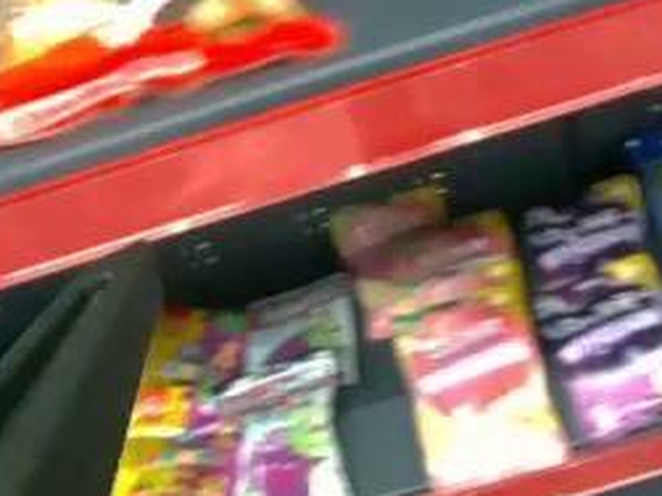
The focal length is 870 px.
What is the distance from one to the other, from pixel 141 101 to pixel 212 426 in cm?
42.4

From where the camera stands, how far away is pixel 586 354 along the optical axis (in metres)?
0.704

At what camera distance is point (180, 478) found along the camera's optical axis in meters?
0.752

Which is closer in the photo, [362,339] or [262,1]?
[262,1]

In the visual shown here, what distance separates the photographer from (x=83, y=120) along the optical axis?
42.4 centimetres

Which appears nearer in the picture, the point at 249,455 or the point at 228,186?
the point at 228,186

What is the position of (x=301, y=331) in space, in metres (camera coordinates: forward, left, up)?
(0.816, 0.025, -0.080)

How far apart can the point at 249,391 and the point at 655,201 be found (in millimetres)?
401

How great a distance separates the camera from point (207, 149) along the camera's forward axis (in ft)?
1.305

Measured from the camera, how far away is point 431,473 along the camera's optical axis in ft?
2.283

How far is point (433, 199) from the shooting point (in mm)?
839

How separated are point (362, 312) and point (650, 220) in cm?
27.8

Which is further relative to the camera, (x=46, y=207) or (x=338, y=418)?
(x=338, y=418)

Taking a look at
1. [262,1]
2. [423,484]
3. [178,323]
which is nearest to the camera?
[262,1]

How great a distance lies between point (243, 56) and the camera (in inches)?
16.03

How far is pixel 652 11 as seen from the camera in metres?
0.372

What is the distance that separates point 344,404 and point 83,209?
40.1 cm

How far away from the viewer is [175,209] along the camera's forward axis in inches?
16.03

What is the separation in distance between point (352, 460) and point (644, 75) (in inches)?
17.54

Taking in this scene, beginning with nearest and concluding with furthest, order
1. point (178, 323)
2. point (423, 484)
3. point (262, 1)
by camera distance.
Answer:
point (262, 1) → point (423, 484) → point (178, 323)

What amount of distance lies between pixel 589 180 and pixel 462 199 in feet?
0.420

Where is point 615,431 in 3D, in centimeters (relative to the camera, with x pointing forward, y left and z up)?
(66.3, -22.7, -14.7)

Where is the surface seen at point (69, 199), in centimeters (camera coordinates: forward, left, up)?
(40.9, 11.6, 2.0)
